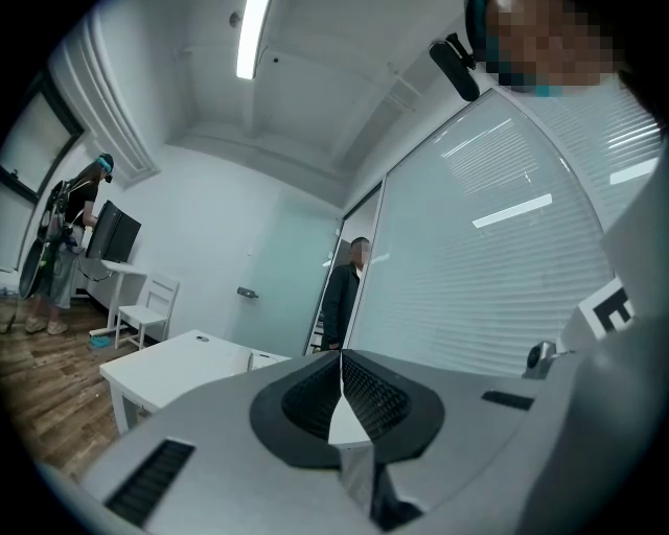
The camera is separated from the spot at pixel (395, 132) by 1.4 meters.
From the lens, the spot at pixel (275, 143) is about 2.0 meters away.
The camera is separated from the spot at pixel (344, 124) by 1.8 meters.
Relative to the camera, the spot at pixel (422, 204) sits at a depth of 0.8 meters.
For the spot at pixel (228, 330) versus the spot at pixel (246, 240), closer to the camera is the spot at pixel (228, 330).
The z-distance from the camera to the spot at pixel (305, 146) is 2.2 meters.
A string stretched from the spot at pixel (422, 204) to the spot at pixel (305, 146) would measure 2.4 meters.
